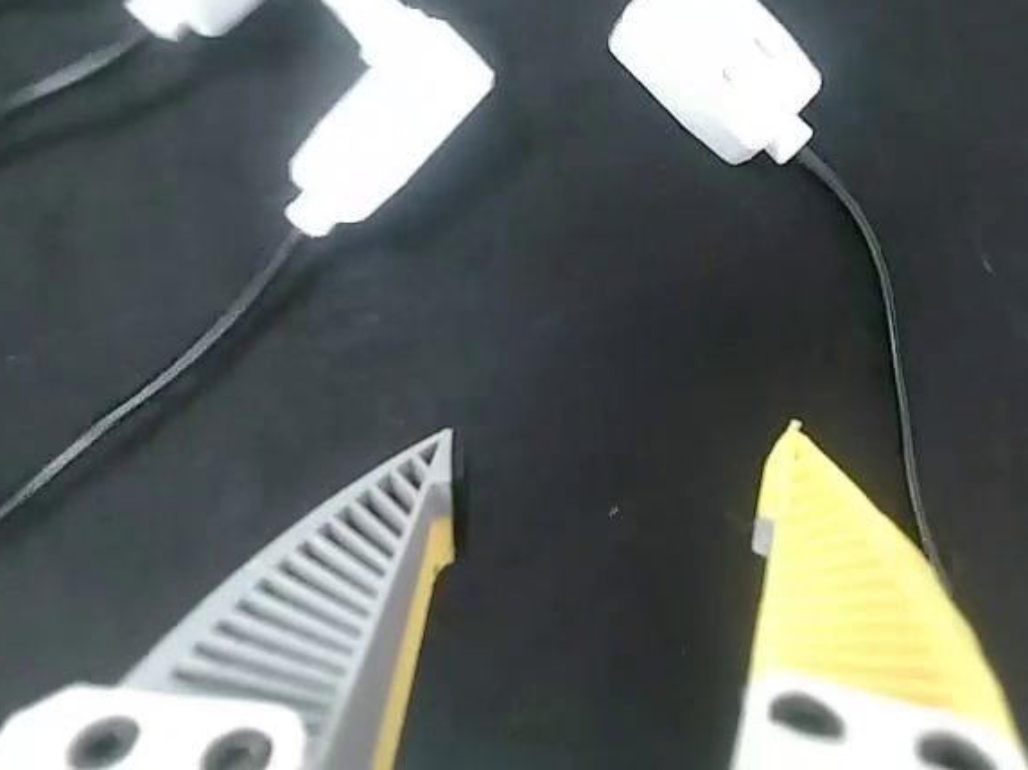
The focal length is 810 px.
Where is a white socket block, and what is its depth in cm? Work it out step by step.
Position in the image: (718, 31)
Opposite edges: (674, 115), (774, 18)
Apparent span = √((774 − 674)² + (115 − 18)²) = 139 px
Physical span ≈ 3.4 cm
Distance = focal length × physical span / apparent span = 810 × 3.4 / 139 = 19.8 cm
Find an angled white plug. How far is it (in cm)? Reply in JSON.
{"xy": [388, 110], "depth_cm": 18.7}
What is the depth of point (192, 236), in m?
0.21
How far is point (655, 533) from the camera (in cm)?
21.8
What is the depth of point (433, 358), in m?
0.21
